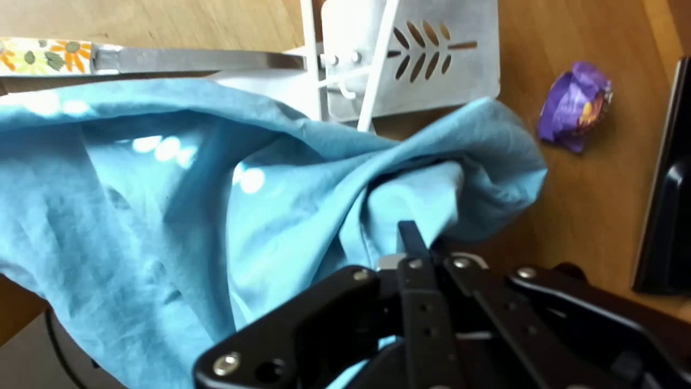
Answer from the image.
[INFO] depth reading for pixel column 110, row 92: 20.9 cm
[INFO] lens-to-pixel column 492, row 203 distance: 23.3 cm
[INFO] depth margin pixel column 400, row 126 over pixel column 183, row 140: 6.5 cm
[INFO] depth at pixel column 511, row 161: 22.3 cm
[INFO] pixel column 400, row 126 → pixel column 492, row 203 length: 9.3 cm
